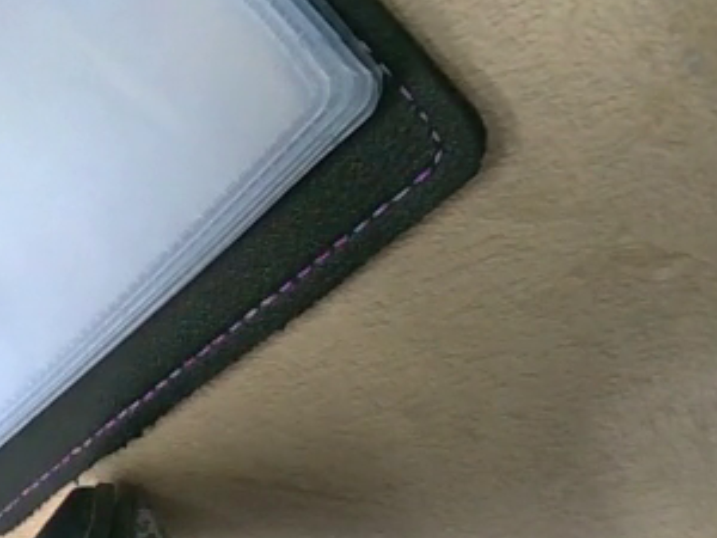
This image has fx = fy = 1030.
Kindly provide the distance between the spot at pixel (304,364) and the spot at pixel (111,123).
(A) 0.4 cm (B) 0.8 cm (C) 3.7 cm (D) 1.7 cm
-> (C)
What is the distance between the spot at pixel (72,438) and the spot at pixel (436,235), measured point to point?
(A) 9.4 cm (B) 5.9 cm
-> (B)
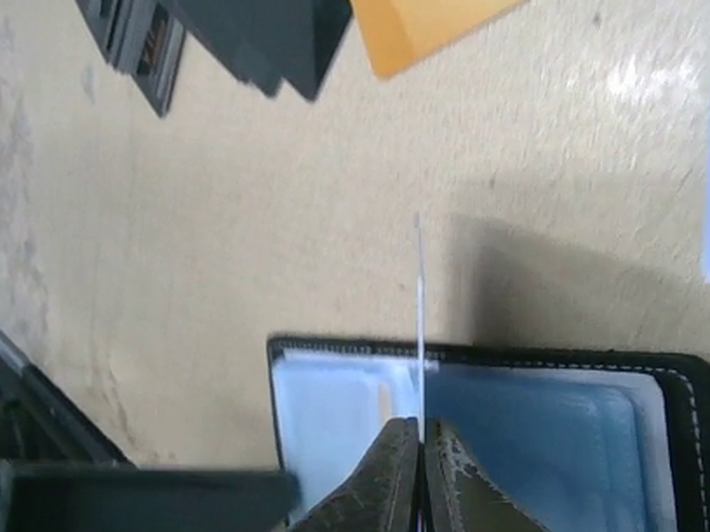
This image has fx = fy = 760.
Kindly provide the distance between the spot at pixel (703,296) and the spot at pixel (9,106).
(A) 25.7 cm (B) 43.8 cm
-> (B)
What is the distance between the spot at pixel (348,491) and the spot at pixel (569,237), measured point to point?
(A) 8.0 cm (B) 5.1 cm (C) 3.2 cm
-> (A)
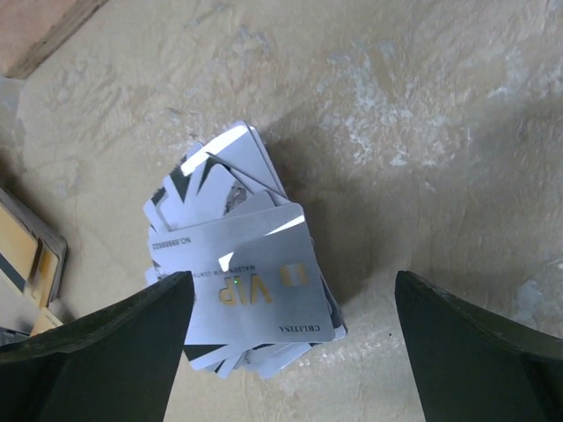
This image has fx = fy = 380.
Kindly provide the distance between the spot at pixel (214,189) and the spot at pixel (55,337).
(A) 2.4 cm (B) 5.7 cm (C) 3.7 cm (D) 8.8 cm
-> (D)
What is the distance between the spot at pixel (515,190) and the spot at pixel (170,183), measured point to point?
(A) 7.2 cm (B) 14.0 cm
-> (B)
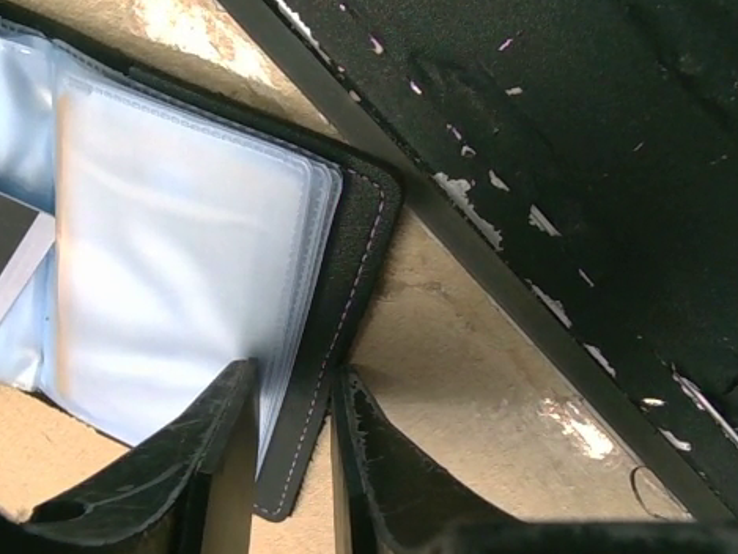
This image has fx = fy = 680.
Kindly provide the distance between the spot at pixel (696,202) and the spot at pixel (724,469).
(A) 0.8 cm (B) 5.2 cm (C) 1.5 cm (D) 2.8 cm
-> (B)
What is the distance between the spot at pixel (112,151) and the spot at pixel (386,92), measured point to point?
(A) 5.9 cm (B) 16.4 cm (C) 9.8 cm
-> (A)
